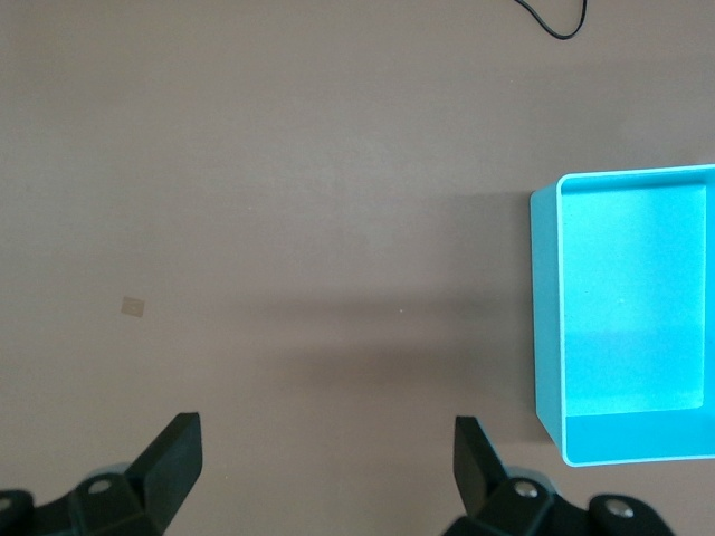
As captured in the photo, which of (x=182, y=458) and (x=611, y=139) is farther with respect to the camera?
(x=611, y=139)

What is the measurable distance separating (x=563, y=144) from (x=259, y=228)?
395 mm

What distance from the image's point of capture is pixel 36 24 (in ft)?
1.742

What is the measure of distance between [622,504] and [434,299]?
462mm

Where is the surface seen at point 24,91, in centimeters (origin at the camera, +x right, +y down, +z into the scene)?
(-42.3, -22.5, 53.9)

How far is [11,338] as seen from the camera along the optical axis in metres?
0.569

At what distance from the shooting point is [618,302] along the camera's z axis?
0.552 m

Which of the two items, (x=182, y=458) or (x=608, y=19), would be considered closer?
(x=182, y=458)

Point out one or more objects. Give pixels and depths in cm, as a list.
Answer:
- bin (543, 303): 51.3 cm

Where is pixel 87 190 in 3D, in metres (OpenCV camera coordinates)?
(-0.349, -0.102, 0.549)

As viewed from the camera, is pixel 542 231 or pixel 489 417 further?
pixel 489 417

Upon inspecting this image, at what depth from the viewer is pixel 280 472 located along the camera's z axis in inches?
22.90

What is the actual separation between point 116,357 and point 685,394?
0.752 metres

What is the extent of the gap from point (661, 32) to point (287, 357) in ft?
2.018

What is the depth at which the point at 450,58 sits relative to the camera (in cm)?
52.8

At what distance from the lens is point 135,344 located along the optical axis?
0.567 m

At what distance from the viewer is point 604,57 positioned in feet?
1.723

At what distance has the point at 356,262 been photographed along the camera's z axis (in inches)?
21.76
